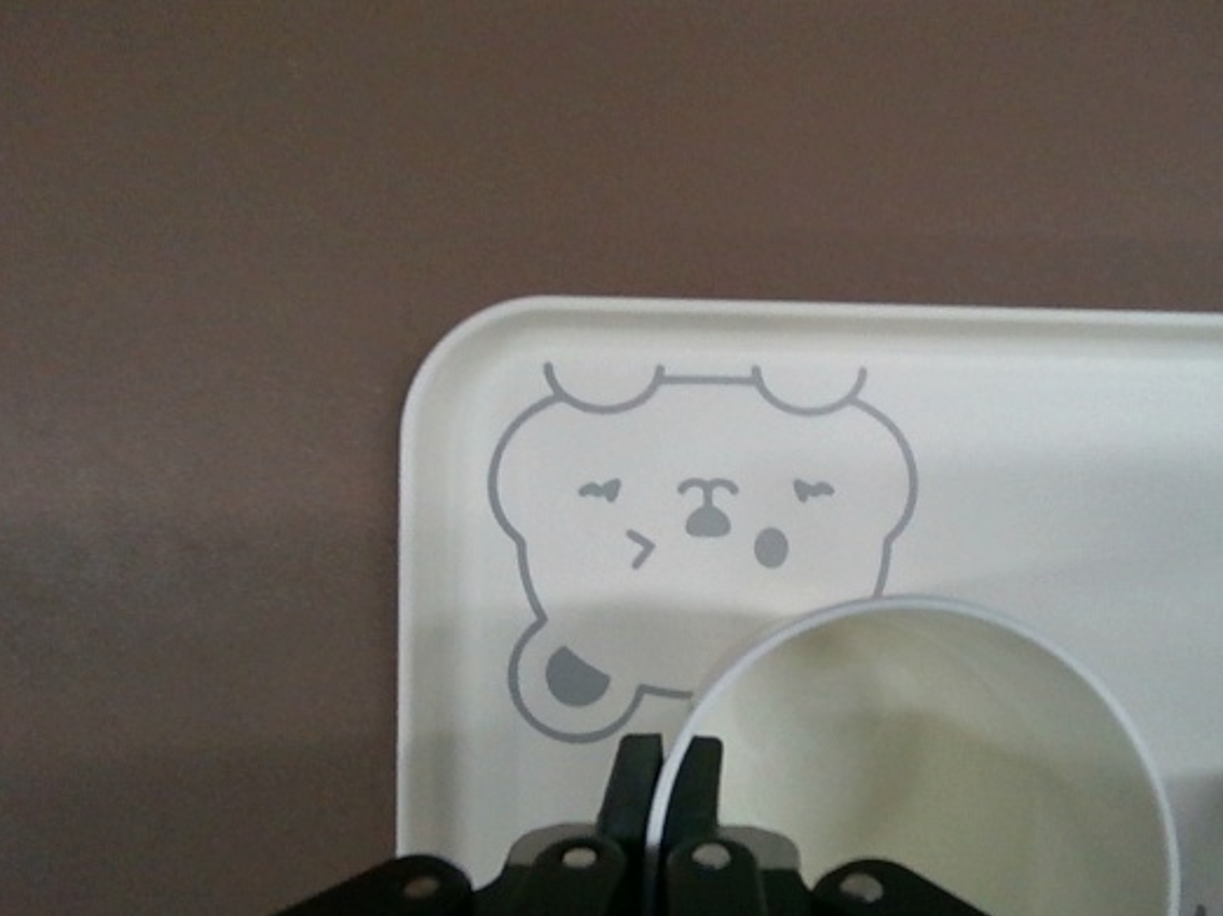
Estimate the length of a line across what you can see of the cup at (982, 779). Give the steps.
True size ≈ 8.4 cm
Edges: (704, 691), (1175, 840)
Apparent size = √((1175 − 704)² + (840 − 691)²) = 494 px
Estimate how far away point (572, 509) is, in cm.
21.8
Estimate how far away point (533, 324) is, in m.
0.215
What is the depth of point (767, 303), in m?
0.218
